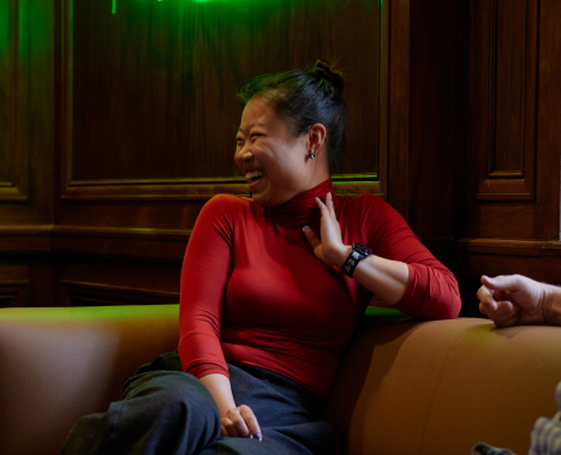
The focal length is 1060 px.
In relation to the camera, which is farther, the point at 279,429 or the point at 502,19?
the point at 502,19

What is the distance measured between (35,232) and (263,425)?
1883 millimetres

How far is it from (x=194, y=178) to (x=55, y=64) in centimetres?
91

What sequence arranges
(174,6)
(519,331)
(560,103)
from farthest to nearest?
(174,6)
(560,103)
(519,331)

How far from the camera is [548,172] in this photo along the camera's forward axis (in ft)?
7.62

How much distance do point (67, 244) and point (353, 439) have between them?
181 cm

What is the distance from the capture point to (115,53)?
3528mm

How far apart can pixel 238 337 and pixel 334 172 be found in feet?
2.07

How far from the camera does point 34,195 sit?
3.75m

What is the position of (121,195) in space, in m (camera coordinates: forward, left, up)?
(3.45, 0.52, 0.11)

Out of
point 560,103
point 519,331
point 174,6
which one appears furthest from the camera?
point 174,6

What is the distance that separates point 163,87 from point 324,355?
1.40 meters

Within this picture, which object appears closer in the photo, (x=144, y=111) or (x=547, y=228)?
(x=547, y=228)

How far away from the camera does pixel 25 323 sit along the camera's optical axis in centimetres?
224

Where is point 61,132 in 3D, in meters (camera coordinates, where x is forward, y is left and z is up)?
(3.75, 0.78, 0.34)

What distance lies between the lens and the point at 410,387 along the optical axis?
2.05 m

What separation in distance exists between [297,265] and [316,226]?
0.37ft

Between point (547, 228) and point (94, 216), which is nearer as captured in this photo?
point (547, 228)

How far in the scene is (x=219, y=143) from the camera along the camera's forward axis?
10.2 feet

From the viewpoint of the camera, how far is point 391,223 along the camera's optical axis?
7.52 feet

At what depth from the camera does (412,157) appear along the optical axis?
247 centimetres

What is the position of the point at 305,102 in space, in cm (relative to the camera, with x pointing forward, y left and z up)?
(230, -5, 27)

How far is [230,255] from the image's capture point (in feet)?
7.47
